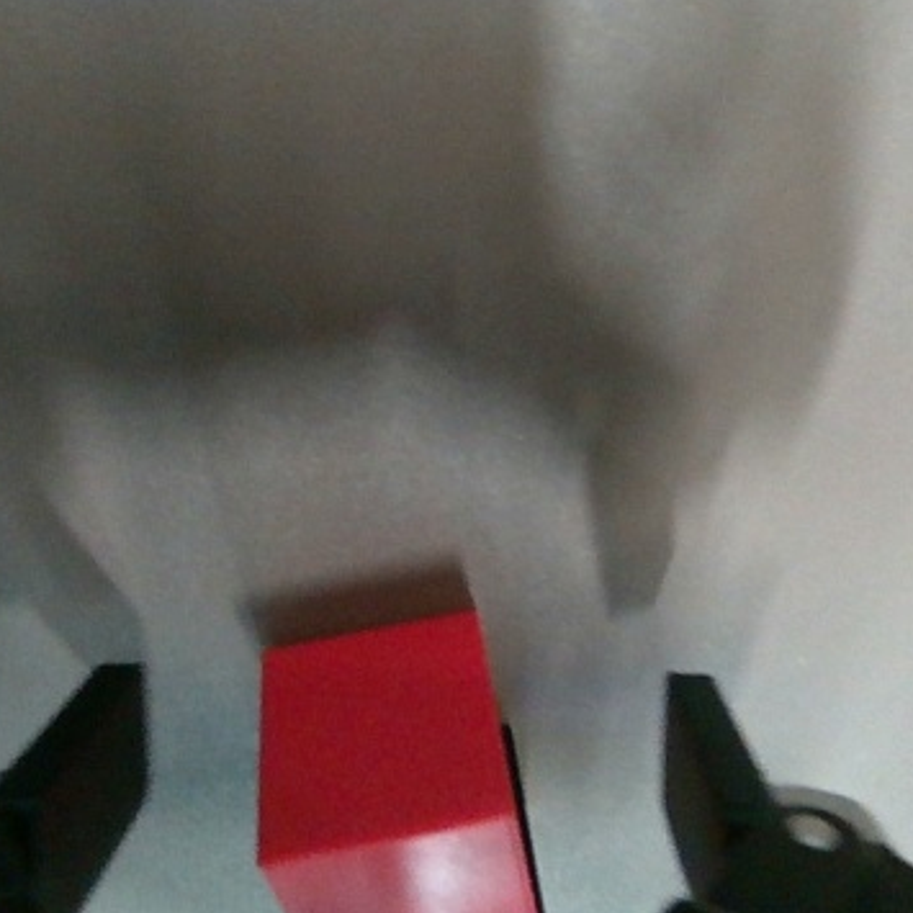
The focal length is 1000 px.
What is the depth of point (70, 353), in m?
0.117
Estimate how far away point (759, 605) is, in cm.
15.9
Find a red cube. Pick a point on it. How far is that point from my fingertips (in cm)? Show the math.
Where the fingertips would meet: at (405, 745), depth ≈ 16.4 cm
Red cube: at (394, 857), depth ≈ 12.4 cm
Forward = object depth - fingertip depth = 12.4 - 16.4 = -4.0 cm
Right of the fingertips ≈ 0.1 cm
Down from the fingertips ≈ -0.1 cm
Straight-line distance = sqrt(forward^2 + right^2 + down^2) = sqrt((-4.0)^2 + 0.1^2 + (-0.1)^2) = 4.0 cm
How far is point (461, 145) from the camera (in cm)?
10.6
